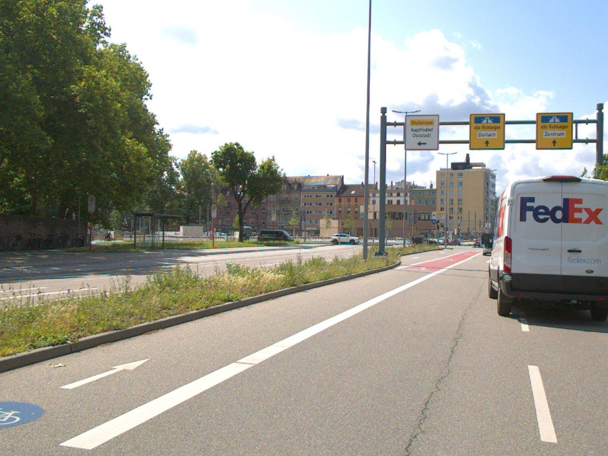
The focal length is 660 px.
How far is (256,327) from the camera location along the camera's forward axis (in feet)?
32.1

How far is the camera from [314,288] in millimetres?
16223

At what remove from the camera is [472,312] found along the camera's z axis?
12613 mm

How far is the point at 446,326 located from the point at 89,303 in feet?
18.5

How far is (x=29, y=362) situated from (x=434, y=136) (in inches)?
1142

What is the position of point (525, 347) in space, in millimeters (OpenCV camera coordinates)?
(3013, 1547, 8884)

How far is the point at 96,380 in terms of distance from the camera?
20.7 ft

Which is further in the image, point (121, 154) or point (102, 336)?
point (121, 154)

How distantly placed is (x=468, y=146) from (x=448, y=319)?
22.9m

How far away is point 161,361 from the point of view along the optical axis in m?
7.23

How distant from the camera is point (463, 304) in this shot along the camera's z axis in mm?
14071

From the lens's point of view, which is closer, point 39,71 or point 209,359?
point 209,359

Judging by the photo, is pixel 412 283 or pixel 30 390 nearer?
pixel 30 390

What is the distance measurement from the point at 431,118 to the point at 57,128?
68.1 feet

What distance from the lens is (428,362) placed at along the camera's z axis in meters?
7.66

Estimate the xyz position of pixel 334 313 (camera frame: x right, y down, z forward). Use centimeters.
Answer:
(54, 143, 1157)

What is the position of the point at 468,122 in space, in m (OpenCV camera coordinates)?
(8.40, -5.13, 33.29)

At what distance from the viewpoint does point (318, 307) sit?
1248 cm

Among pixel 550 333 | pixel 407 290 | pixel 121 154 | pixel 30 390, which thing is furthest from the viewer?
pixel 121 154

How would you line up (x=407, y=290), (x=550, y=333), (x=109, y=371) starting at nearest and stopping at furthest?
1. (x=109, y=371)
2. (x=550, y=333)
3. (x=407, y=290)

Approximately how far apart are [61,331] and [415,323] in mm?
5472

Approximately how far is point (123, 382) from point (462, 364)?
374 centimetres

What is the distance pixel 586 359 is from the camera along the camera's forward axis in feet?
26.3
